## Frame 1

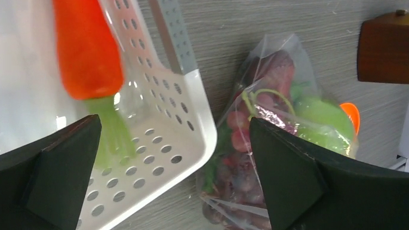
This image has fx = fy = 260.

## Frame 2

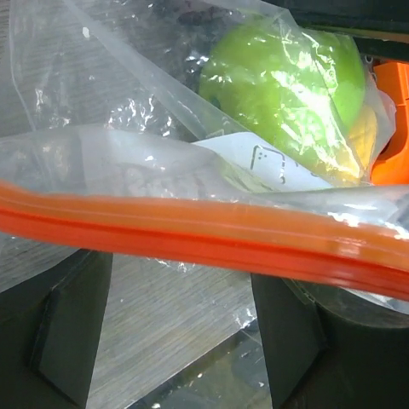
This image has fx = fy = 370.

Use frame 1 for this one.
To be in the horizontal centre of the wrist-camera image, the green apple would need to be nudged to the left.
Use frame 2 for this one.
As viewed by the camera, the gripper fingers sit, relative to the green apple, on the left.
